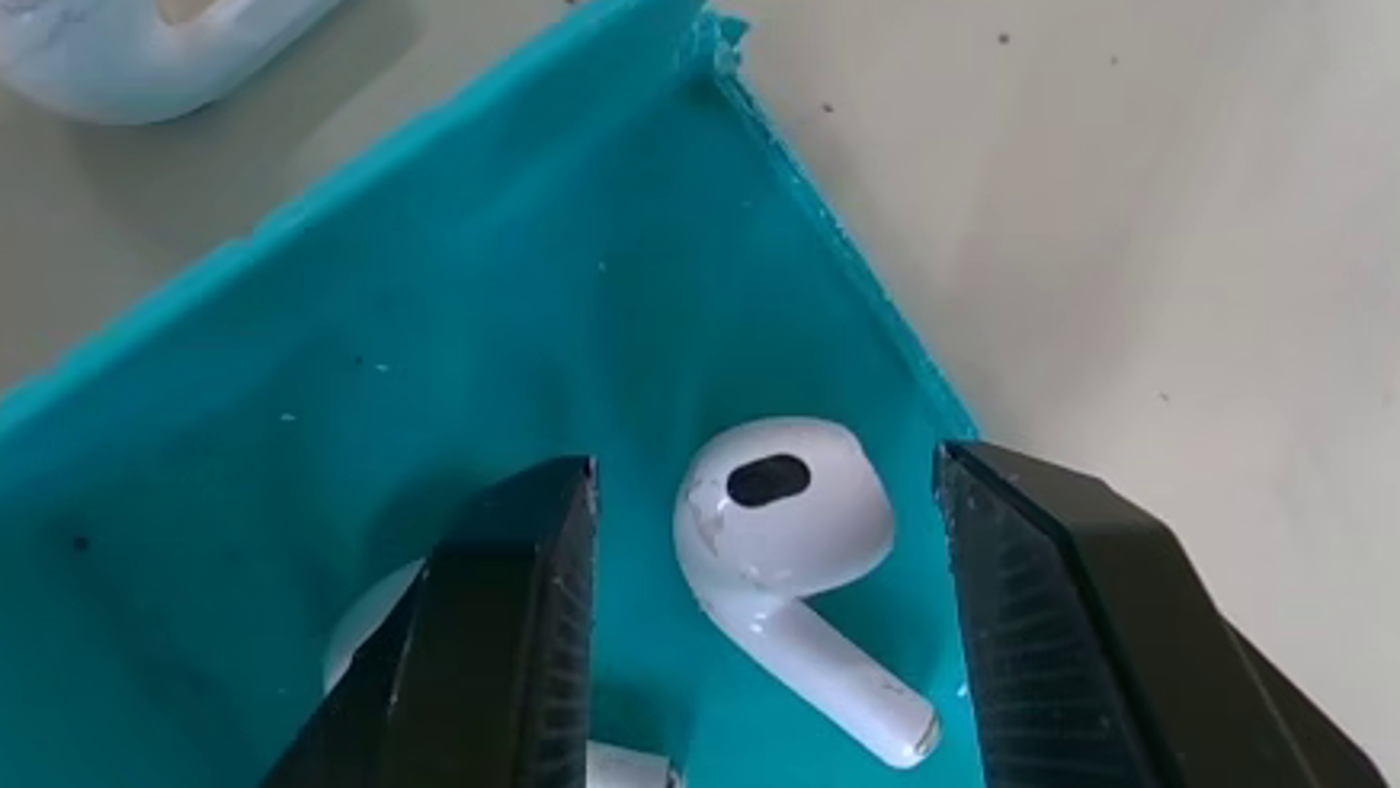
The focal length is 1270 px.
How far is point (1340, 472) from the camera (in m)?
0.163
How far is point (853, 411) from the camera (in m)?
0.146
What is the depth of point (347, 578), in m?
0.127
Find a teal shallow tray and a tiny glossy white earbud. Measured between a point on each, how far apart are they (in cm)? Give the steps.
Teal shallow tray: pixel (174, 578), depth ~ 12.3 cm
Tiny glossy white earbud: pixel (786, 542), depth ~ 12.4 cm
Gap in the image plane ~ 6.0 cm
Depth gap = 12.4 - 12.3 = 0.1 cm
Straight-line distance = sqrt(gap in the image plane**2 + depth gap**2) = sqrt(6.0**2 + 0.1**2) = 6.0 cm
